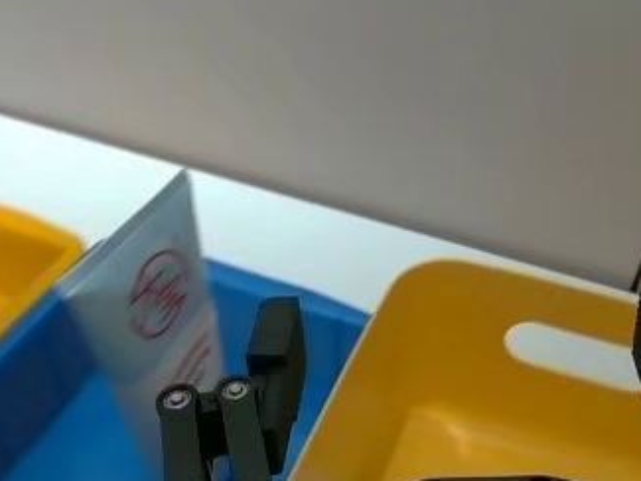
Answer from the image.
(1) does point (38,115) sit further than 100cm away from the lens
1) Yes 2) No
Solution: 2
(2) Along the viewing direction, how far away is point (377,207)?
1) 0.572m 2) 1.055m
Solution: 1
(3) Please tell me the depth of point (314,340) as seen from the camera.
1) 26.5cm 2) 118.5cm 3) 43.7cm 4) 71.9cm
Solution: 3
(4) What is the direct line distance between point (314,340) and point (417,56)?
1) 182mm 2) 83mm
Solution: 1
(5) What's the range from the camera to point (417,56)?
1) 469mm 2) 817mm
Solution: 1
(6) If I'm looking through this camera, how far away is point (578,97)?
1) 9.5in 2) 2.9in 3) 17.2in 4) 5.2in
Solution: 3
